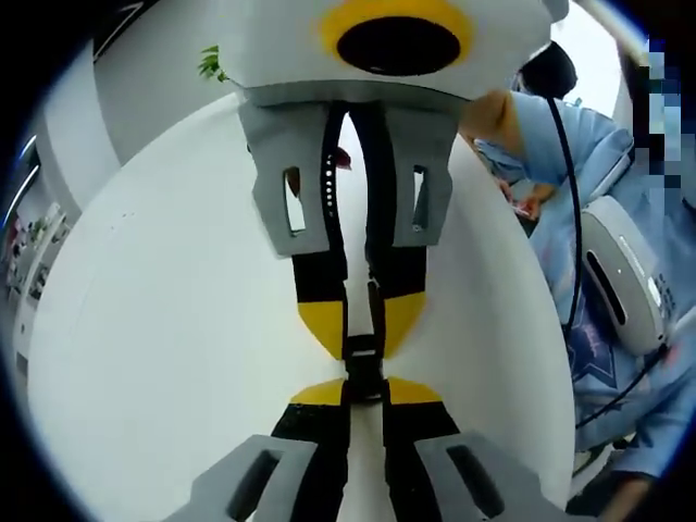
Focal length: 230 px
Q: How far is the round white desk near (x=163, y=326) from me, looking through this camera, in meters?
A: 0.14
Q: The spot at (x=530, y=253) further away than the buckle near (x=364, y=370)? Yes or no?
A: yes
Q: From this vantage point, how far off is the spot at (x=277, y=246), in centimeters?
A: 10
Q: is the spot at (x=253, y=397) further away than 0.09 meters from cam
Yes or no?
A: yes
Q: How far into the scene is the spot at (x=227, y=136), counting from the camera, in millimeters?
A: 390
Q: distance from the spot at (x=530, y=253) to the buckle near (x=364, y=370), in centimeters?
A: 21
